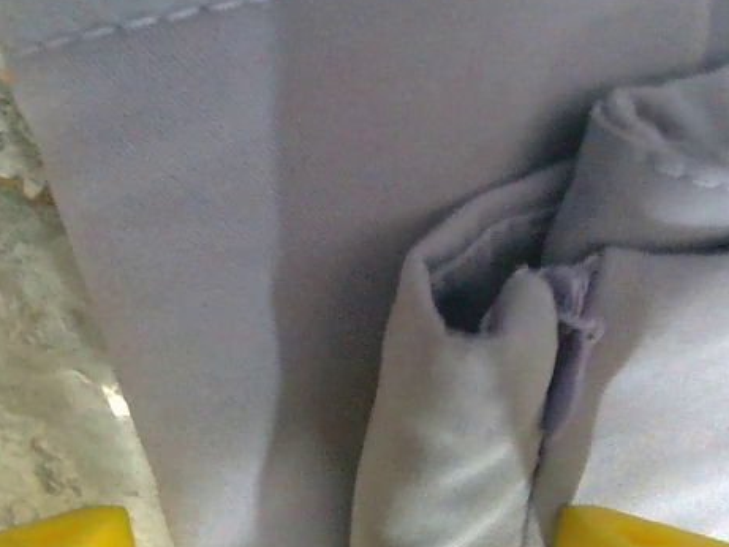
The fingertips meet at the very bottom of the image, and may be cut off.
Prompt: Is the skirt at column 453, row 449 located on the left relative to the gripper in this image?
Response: nope

